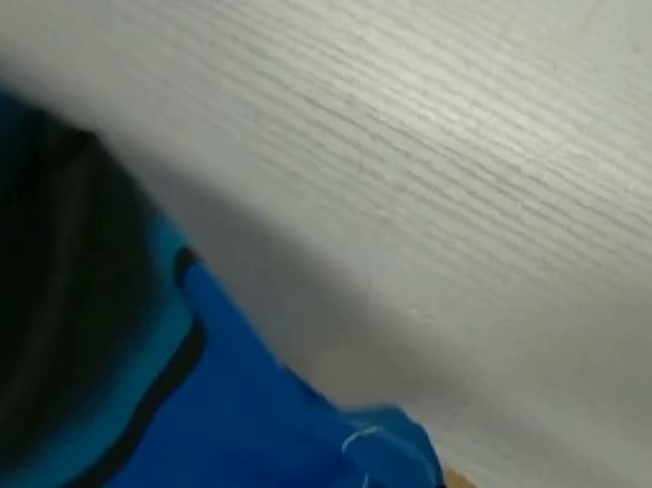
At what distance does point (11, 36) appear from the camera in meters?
0.305

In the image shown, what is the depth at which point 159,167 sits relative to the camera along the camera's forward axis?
0.293 meters

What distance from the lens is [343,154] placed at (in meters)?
0.280

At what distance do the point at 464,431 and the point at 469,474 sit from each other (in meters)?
0.012

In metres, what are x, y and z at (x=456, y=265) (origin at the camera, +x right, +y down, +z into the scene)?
(0.036, 0.006, 0.271)

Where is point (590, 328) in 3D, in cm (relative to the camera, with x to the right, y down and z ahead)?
(7.1, 2.3, 26.2)

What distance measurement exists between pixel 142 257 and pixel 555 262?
112 mm

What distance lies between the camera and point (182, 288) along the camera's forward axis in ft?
0.897

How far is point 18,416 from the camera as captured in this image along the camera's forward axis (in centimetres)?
27.6

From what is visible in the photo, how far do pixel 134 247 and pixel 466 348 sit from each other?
0.095m

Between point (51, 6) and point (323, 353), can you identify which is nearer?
point (323, 353)

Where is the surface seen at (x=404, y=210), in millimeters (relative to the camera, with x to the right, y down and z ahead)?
(22, -9, 275)

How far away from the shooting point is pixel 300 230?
282 millimetres

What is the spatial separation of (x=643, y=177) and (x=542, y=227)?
30 mm

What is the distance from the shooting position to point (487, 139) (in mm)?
270

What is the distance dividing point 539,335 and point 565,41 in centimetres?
7.8

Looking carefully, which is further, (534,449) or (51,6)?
(51,6)

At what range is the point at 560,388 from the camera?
0.263 metres

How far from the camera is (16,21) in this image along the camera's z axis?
30.5cm

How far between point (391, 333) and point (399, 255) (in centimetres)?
2.2
